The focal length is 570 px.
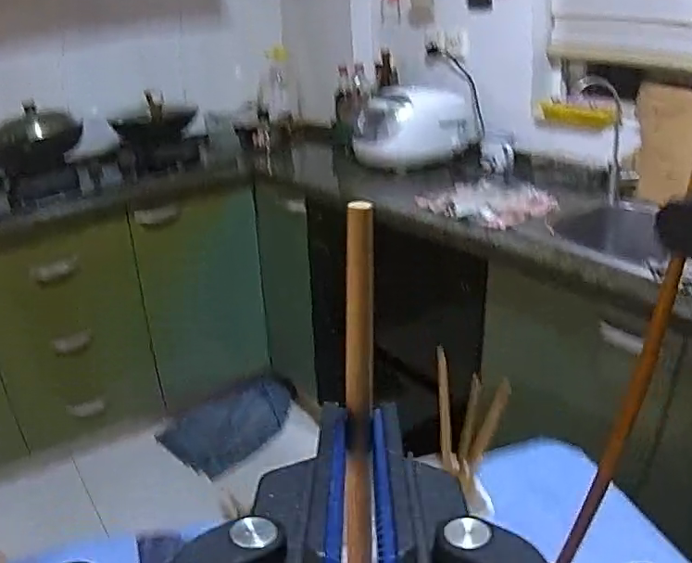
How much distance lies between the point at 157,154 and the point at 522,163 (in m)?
1.10

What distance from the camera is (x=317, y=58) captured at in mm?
2039

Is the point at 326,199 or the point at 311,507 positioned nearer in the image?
the point at 311,507

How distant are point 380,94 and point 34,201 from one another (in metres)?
1.02

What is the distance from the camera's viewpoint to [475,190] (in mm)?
1247

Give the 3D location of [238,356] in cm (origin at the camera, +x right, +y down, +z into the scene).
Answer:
(-36.1, 25.1, 188.2)

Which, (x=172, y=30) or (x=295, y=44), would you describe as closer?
(x=172, y=30)

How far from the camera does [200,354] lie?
1.78 metres

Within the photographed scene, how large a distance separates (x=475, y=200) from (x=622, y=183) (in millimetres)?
402

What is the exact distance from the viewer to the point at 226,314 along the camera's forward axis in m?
1.79

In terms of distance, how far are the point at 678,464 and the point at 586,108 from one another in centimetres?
94.8

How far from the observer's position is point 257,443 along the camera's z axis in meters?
1.72

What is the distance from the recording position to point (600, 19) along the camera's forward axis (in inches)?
51.34

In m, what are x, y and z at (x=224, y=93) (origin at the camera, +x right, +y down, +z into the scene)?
(-0.475, -0.734, 2.113)

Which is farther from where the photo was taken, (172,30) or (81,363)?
(172,30)

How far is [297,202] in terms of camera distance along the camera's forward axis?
1.51 m

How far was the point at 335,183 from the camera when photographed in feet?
4.74

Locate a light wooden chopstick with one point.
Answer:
[359,325]
